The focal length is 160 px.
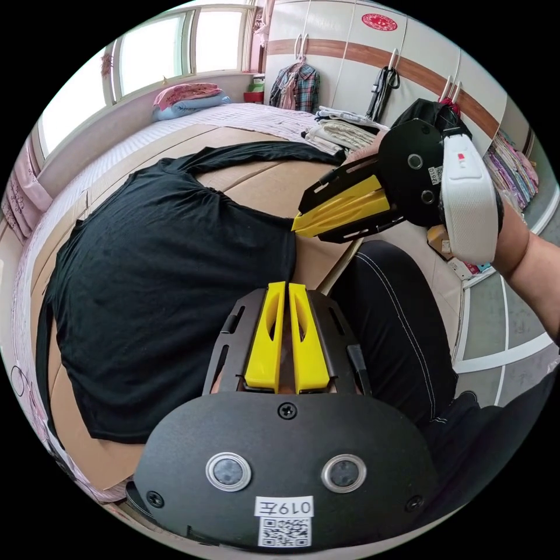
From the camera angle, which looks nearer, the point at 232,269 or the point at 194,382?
the point at 194,382

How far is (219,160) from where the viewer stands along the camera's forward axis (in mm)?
439

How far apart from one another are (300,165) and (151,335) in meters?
0.62

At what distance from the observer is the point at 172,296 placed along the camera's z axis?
25.7 centimetres

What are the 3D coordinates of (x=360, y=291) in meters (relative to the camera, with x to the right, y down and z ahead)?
(0.163, 0.017, 0.319)

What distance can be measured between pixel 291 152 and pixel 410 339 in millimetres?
669

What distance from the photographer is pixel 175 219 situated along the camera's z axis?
323 mm

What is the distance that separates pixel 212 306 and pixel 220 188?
12.97 inches

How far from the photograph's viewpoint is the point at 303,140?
0.65m

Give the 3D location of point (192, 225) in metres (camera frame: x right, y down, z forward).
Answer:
(-0.197, -0.129, 0.319)

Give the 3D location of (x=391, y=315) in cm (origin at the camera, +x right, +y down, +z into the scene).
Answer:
(21.2, 6.2, 27.4)

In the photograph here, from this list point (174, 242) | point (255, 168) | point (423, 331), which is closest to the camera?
point (423, 331)

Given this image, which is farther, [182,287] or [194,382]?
[182,287]

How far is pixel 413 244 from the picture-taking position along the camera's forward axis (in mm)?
1544

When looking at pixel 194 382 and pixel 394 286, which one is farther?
pixel 394 286

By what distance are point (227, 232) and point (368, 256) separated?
0.30 m

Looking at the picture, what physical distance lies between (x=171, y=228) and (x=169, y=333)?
0.759 feet

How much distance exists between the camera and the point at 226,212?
0.34 m

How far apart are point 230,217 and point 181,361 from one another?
0.30m

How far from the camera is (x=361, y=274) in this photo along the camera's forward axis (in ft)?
1.03

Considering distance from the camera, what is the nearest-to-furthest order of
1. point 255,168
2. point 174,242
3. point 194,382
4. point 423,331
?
1. point 194,382
2. point 423,331
3. point 174,242
4. point 255,168

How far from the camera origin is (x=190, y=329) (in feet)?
0.79

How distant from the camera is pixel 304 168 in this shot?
46.2 centimetres
